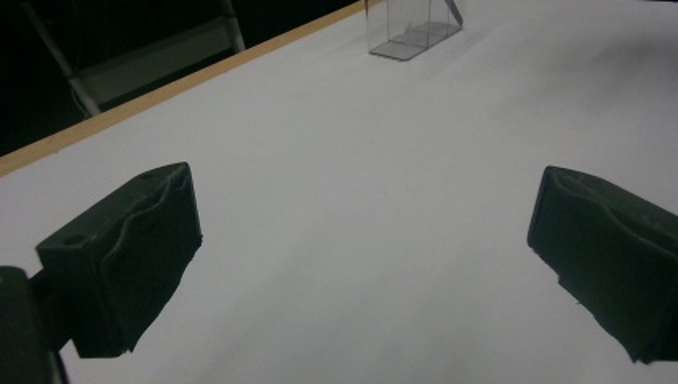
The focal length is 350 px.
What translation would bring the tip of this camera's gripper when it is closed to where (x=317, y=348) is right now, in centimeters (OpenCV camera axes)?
(-2.0, 6.7, 5.0)

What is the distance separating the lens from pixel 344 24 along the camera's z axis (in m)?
0.534

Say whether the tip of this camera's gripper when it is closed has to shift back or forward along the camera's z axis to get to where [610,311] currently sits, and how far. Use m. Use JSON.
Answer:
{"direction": "back", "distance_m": 0.047}

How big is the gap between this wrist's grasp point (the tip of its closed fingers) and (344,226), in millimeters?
107

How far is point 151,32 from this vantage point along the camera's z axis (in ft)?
5.485

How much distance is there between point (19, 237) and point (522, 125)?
386 mm

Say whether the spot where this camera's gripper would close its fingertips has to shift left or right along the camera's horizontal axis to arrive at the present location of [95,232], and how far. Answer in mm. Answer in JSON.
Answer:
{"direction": "left", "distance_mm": 52}

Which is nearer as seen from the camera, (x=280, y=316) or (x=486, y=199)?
(x=280, y=316)

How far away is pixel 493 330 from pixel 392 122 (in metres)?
0.191

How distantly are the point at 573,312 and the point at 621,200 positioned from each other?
12.4cm

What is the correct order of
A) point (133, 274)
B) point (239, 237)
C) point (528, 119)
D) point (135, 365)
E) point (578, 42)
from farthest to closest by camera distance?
1. point (578, 42)
2. point (528, 119)
3. point (239, 237)
4. point (135, 365)
5. point (133, 274)

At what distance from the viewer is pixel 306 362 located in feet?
0.520

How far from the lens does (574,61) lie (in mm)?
349

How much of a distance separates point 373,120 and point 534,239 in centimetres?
23.9

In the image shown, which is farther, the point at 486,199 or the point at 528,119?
the point at 528,119

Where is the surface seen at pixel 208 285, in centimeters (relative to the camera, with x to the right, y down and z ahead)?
(-7.3, 5.4, 19.6)

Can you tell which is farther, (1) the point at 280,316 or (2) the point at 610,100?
(2) the point at 610,100

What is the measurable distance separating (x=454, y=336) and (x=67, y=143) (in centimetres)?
44.3

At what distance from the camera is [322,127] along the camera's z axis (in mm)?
311

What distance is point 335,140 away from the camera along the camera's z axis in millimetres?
292

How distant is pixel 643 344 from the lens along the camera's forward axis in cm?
5.9

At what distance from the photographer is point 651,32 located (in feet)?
1.254

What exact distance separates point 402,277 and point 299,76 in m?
0.291

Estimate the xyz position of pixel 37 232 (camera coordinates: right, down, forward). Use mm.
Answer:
(-216, 30, 247)

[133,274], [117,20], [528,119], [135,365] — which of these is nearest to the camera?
[133,274]

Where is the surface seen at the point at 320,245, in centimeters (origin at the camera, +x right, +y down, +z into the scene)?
(-1.0, 3.3, 20.9)

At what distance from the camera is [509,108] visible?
29.8cm
